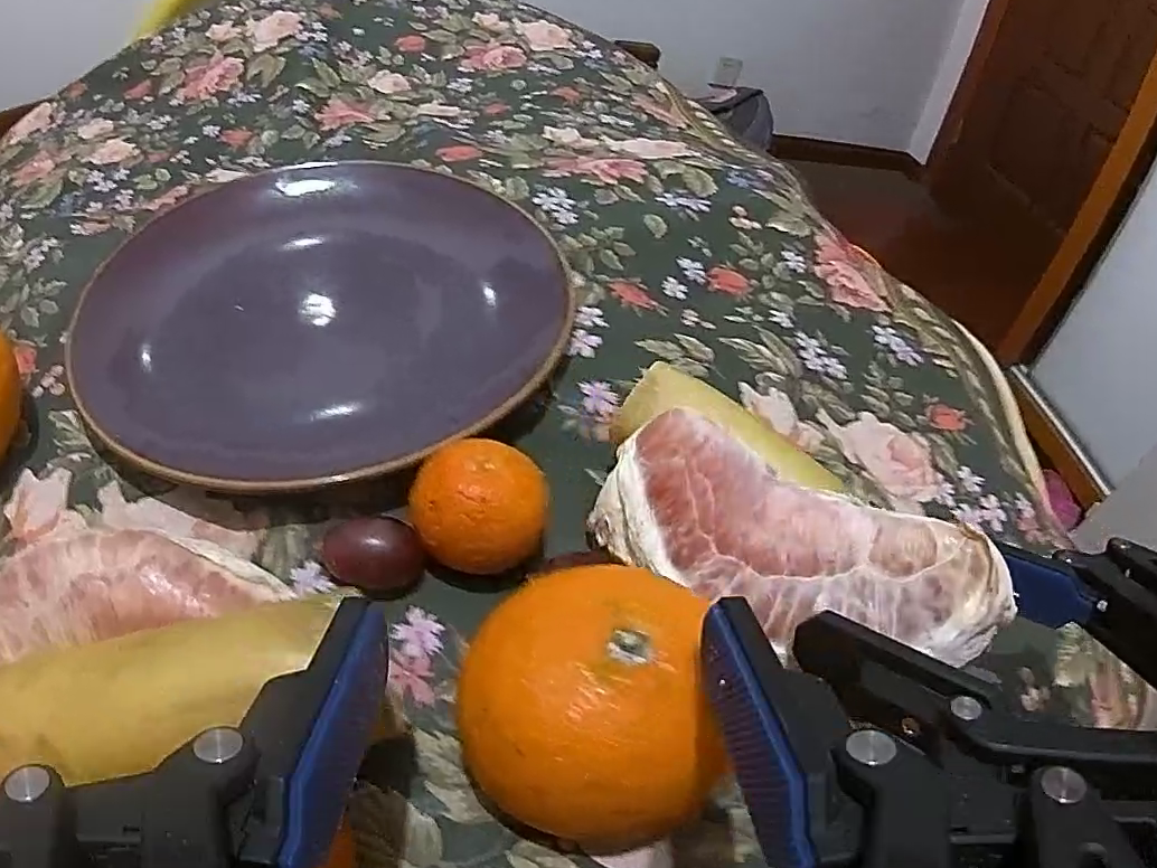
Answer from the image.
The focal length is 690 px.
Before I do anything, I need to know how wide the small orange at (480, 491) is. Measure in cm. 4 centimetres wide.
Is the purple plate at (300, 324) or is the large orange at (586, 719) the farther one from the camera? The purple plate is farther.
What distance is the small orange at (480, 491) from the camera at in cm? It's about 17 centimetres away.
